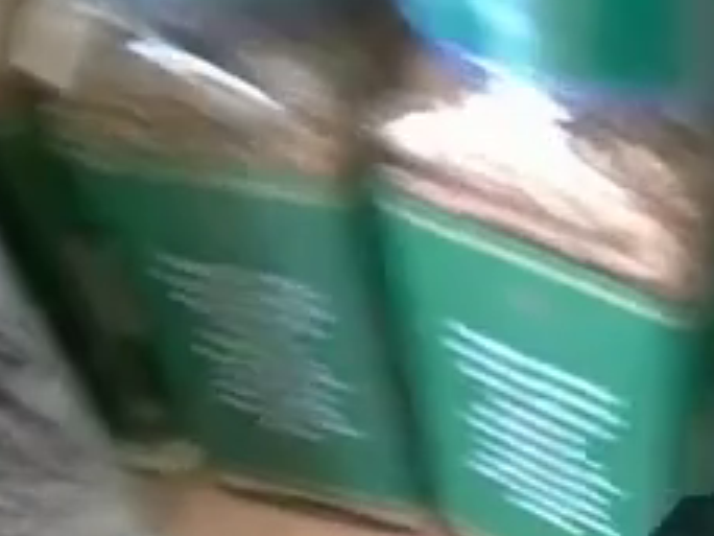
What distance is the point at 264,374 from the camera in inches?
5.78

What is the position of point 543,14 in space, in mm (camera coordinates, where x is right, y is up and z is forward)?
(15, 20, 82)

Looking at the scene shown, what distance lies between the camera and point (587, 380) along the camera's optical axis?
0.109 metres

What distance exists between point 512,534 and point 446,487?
12mm

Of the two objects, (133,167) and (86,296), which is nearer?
(133,167)

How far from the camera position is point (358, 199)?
116 mm

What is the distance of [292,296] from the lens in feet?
0.433

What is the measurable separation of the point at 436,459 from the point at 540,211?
55 millimetres

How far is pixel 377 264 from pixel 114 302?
1.83 inches

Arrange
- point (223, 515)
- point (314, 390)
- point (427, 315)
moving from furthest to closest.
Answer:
1. point (223, 515)
2. point (314, 390)
3. point (427, 315)

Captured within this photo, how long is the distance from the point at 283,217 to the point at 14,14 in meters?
0.037

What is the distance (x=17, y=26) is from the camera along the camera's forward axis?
129 mm

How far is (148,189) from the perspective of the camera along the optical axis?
0.429 ft

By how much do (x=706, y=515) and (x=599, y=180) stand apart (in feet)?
0.109

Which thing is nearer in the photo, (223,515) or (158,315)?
(158,315)

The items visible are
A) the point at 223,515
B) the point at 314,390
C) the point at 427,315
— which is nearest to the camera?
the point at 427,315

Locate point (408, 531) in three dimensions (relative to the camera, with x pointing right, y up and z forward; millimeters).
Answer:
(8, -43, 165)

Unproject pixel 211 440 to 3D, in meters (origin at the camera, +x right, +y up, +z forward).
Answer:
(-0.022, -0.027, 0.168)

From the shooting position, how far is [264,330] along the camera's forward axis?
0.457 ft

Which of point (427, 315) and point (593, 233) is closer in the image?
point (593, 233)

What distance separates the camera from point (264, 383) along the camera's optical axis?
149mm

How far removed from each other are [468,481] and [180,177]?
5.5cm

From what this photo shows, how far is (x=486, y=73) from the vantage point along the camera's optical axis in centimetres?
9.3
